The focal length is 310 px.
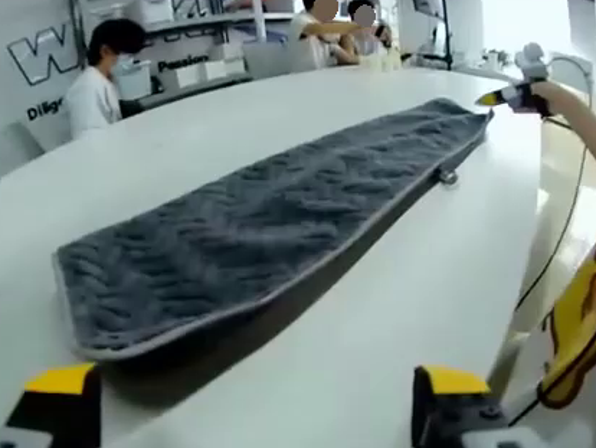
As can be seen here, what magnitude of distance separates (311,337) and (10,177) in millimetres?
1023

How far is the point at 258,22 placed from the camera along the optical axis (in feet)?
7.514

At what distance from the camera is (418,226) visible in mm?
251

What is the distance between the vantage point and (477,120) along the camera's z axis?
1.583 ft

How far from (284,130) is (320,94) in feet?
1.186

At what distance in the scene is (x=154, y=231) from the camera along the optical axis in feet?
0.735

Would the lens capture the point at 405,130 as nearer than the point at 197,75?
Yes

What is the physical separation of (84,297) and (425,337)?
0.210 metres

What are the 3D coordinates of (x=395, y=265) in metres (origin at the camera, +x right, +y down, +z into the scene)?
(0.072, 0.030, 0.213)

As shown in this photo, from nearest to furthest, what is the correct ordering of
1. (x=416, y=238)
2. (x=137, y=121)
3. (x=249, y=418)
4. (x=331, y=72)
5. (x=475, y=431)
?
(x=475, y=431), (x=249, y=418), (x=416, y=238), (x=137, y=121), (x=331, y=72)

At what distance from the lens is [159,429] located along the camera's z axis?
0.117m

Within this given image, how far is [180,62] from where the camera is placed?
8.240ft

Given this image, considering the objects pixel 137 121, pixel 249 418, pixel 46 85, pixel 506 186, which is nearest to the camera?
pixel 249 418

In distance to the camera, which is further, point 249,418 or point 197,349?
point 197,349

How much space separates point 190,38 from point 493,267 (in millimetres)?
3200

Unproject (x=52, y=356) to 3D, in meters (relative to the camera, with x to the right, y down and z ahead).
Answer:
(-0.173, 0.095, 0.148)

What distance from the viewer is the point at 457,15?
405.8cm

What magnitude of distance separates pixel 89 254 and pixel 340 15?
4.168 metres

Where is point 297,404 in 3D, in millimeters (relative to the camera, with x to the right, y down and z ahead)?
(1, 90, 133)

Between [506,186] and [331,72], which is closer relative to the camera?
[506,186]

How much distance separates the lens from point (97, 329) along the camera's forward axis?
0.433 ft

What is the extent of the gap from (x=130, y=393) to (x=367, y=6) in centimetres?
285.5

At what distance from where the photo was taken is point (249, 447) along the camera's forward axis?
113mm
